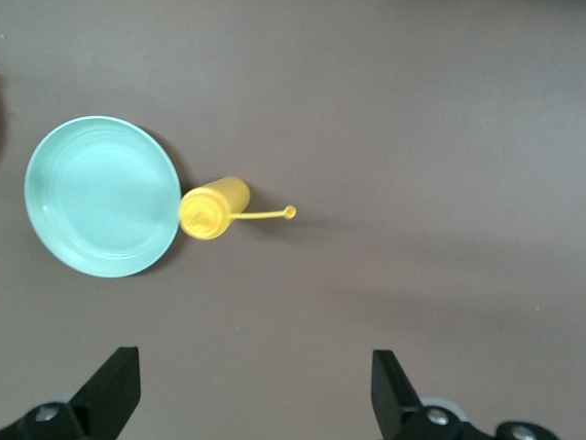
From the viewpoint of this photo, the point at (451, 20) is 44 cm away.
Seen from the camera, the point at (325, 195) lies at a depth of 49 cm.
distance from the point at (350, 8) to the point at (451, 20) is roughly 12 cm
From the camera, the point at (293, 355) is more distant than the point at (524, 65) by 8 cm.
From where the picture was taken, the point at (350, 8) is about 45 cm away.
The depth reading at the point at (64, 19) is 47 cm.
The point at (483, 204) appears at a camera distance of 48 cm.
